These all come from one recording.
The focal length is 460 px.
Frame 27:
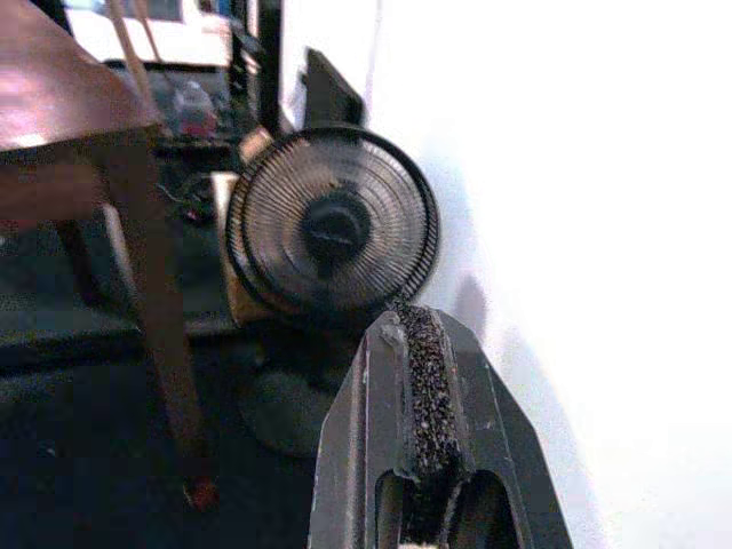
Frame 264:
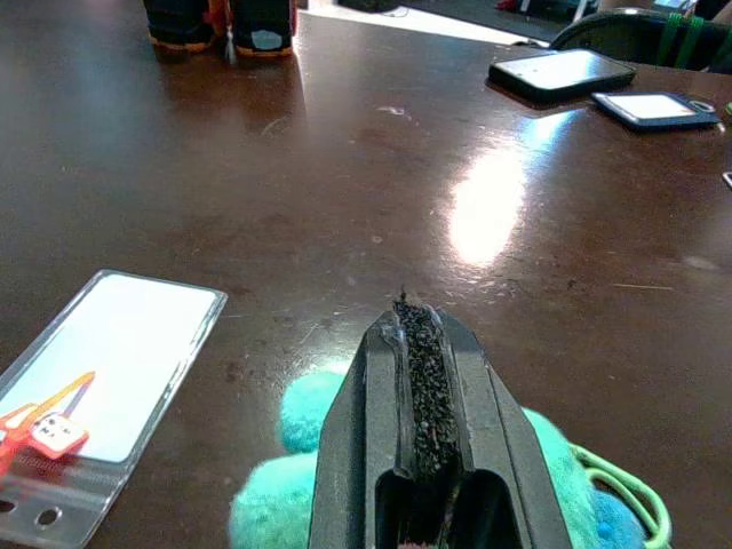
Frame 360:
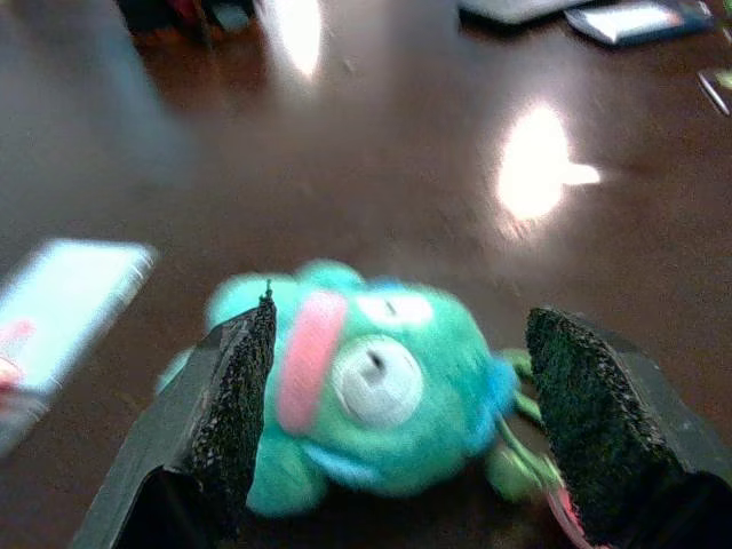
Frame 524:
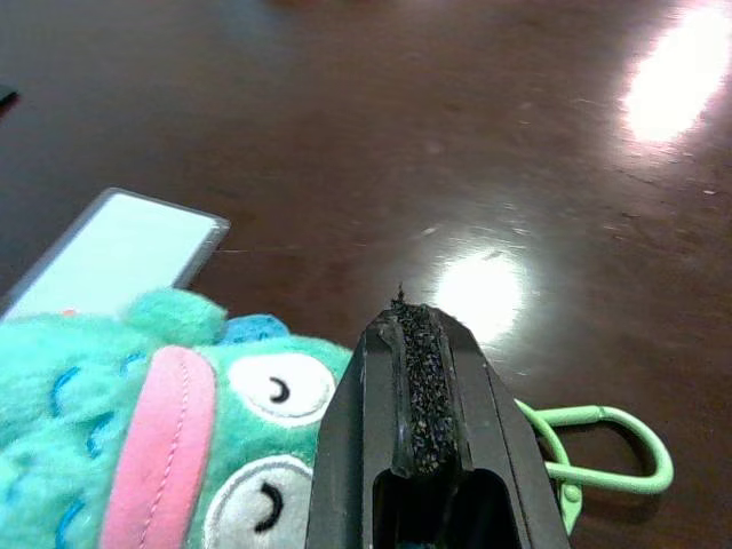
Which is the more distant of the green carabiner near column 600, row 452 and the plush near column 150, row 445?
green carabiner
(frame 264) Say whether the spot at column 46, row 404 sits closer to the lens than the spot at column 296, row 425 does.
no
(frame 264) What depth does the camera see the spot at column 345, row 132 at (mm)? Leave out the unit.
371
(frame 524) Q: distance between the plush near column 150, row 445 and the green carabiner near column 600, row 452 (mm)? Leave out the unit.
101
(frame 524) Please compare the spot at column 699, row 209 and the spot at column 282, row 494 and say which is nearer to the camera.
spot at column 282, row 494
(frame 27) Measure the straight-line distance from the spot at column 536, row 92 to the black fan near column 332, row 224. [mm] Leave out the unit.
341
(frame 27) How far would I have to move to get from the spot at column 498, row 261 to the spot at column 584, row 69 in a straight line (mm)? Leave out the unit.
283
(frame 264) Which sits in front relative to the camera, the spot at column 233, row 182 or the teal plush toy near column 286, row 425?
teal plush toy near column 286, row 425
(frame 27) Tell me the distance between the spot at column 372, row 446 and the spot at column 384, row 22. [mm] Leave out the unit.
1026
